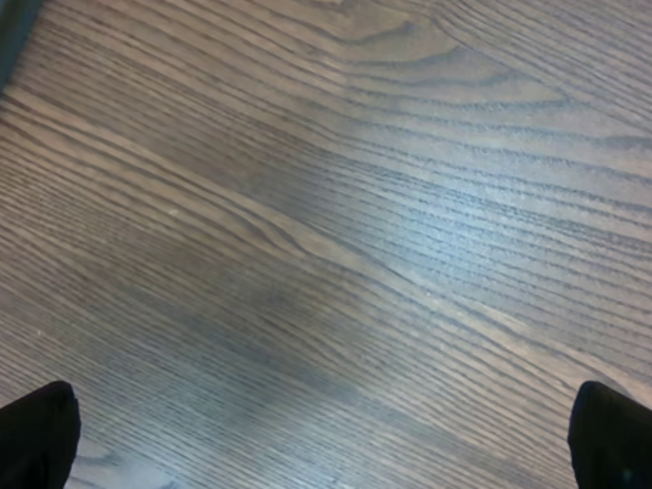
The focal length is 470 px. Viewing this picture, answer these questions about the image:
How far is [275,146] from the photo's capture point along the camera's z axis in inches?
9.93

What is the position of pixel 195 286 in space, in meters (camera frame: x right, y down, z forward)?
(-0.072, 0.023, 0.255)

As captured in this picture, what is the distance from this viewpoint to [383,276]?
25.6 centimetres

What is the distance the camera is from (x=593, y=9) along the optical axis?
0.25 m

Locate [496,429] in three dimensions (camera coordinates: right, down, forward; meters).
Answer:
(0.095, 0.103, 0.260)

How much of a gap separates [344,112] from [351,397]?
0.16 m

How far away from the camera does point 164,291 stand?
255 millimetres

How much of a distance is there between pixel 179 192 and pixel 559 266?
0.21 meters

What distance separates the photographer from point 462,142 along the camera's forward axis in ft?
0.83

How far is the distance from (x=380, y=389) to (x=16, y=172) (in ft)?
0.77

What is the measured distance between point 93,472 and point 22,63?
23.1 cm

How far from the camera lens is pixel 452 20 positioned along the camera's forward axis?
251mm

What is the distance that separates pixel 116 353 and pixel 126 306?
2.7 cm

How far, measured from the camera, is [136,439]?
25.8 cm

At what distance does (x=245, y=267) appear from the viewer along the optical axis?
25.5 cm

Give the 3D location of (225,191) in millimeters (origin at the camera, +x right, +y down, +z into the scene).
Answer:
(-55, -29, 253)

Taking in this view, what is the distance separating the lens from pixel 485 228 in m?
0.26

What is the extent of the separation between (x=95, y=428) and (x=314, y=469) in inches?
4.95
